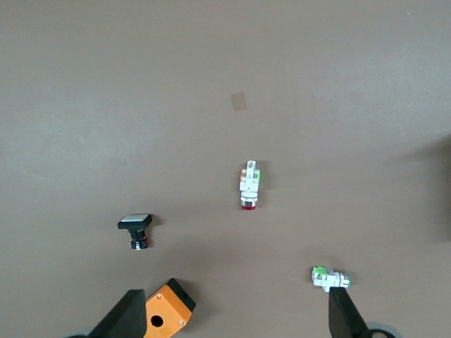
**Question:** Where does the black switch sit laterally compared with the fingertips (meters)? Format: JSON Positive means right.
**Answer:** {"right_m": -0.20}

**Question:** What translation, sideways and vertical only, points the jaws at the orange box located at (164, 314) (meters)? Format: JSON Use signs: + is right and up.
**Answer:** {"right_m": -0.15, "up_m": -0.19}

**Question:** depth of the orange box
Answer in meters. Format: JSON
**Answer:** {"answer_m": 0.51}

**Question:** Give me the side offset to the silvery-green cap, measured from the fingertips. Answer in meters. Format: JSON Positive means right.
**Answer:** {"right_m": 0.13}

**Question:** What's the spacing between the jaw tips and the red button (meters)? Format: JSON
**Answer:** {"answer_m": 0.35}

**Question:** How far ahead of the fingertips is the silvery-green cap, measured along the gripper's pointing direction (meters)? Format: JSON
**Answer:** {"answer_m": 0.34}

